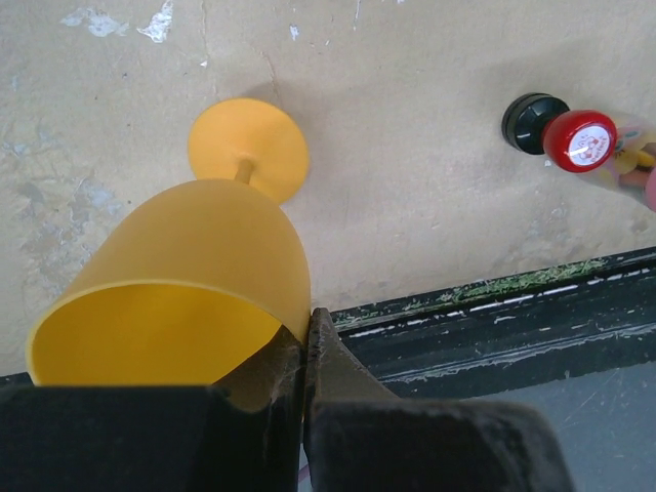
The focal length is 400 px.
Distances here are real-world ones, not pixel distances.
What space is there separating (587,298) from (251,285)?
0.364 m

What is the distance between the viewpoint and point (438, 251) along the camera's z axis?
34.0 cm

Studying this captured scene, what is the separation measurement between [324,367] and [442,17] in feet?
0.843

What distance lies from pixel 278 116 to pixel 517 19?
173 millimetres

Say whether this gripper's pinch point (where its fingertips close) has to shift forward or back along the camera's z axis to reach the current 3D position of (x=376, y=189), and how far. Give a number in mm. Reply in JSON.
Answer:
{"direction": "forward", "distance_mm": 164}

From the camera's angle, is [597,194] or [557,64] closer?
[557,64]

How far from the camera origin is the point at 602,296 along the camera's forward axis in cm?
36.3

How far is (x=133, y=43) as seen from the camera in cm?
26.0

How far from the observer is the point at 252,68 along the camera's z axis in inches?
10.62

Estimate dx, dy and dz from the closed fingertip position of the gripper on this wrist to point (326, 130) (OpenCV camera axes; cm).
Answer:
(0.3, -11.1, 14.2)

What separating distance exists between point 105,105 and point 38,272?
164 millimetres

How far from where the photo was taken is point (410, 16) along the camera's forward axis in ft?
0.846

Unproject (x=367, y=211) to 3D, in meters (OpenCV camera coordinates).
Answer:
(0.028, -0.030, 0.321)

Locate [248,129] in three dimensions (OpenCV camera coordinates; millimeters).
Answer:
(-50, -70, 233)

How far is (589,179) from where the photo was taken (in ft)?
0.929

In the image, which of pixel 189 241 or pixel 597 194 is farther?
pixel 597 194

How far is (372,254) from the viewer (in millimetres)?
340

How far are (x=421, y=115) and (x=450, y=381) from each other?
10.16 inches

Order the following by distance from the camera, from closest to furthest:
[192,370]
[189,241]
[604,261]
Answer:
1. [189,241]
2. [192,370]
3. [604,261]

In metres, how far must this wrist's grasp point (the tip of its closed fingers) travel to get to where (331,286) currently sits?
0.205

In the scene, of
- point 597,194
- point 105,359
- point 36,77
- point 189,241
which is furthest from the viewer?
point 597,194

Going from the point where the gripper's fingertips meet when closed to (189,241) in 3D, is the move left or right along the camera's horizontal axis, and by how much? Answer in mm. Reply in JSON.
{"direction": "left", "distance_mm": 32}

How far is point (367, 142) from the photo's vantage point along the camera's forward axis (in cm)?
29.5

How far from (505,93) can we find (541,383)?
0.958ft

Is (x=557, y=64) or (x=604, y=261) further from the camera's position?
(x=604, y=261)

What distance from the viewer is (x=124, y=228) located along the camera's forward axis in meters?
0.120

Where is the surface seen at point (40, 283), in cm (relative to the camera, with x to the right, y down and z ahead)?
(-25.5, 2.9, 34.3)
